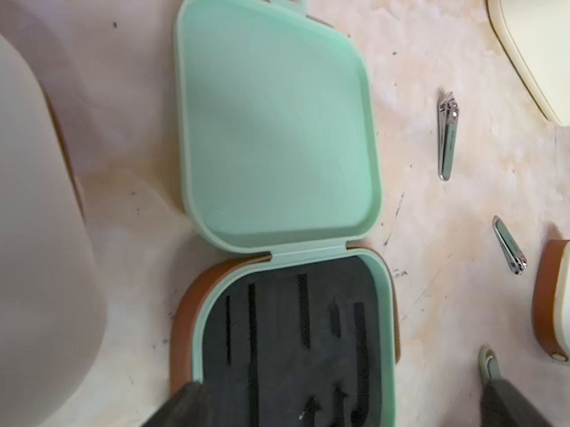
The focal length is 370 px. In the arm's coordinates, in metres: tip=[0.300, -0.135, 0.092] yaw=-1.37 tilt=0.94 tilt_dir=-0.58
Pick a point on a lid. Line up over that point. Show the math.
Lid: at (274, 94)
Going straight down, the gripper lands at: (222, 349)
Gap right in the picture: about 0.024 m
Gap up in the picture: about 0.103 m
Picture right, in the arm's axes = (cos(yaw), sin(yaw)) = (cos(-1.37), sin(-1.37)) = (0.199, -0.980)
Picture up, in the arm's axes = (-sin(yaw), cos(yaw)) = (0.980, 0.199)
Move = gap right * picture right + gap up * picture up = 0.024 * (0.199, -0.980) + 0.103 * (0.980, 0.199) = (0.106, -0.003) m
Target = tip + move = (0.300, -0.135) + (0.106, -0.003) = (0.406, -0.138) m
Length of the move = sqrt(0.106^2 + (-0.003)^2) = 0.106 m
Lined up already (within 0.02 m)? 0.106 >= 0.02, so no
